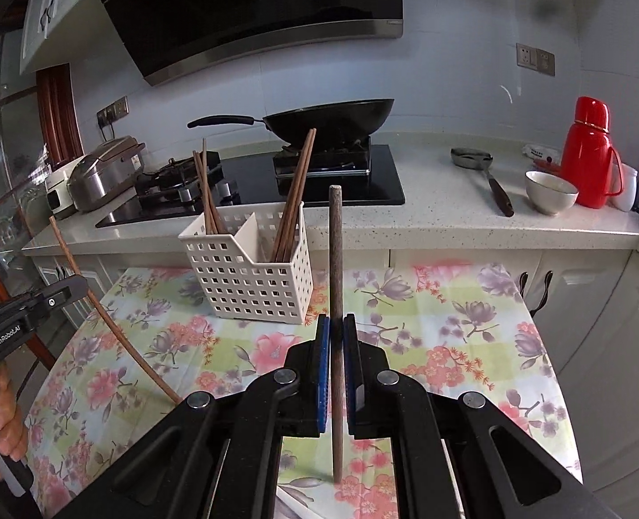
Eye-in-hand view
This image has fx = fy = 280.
- depth of the spot at (x=463, y=381)
Report lengths in centimetres. Reply in plain English.
- 26 cm from the camera.
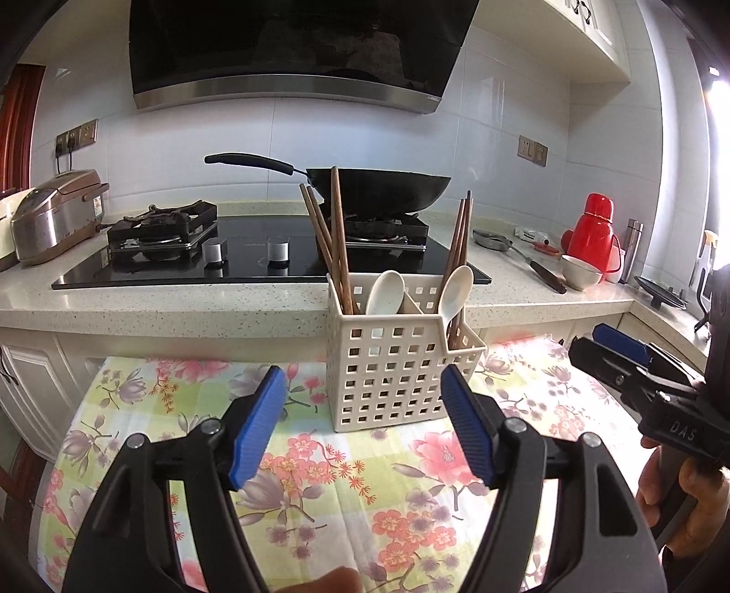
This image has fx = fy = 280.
- depth of the spot at (x=360, y=469)
Report lengths in centimetres. Reply in plain English.
- 23 cm from the camera.
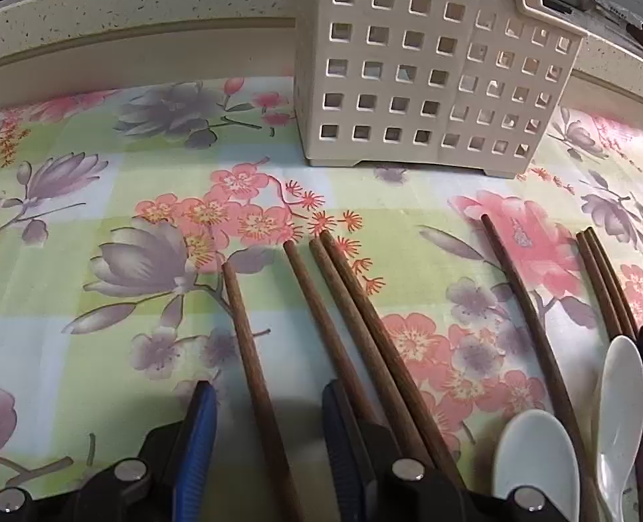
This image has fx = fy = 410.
- depth of the spot at (x=418, y=121)
Report lengths in centimetres. Reply in plain English.
- 20 cm from the camera.
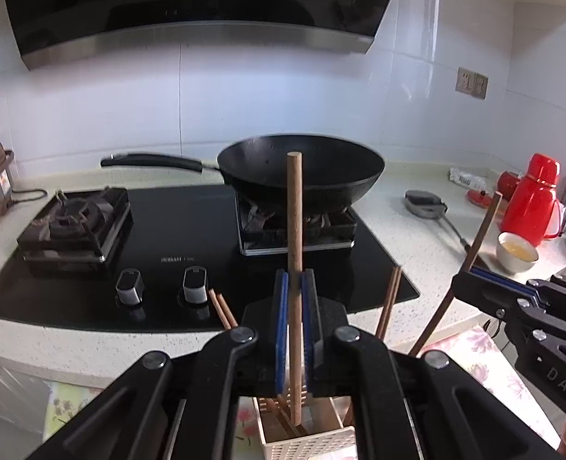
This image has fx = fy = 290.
- depth of the spot at (x=148, y=0)
Report lengths in centimetres. Reply in plain English.
- 39 cm from the camera.
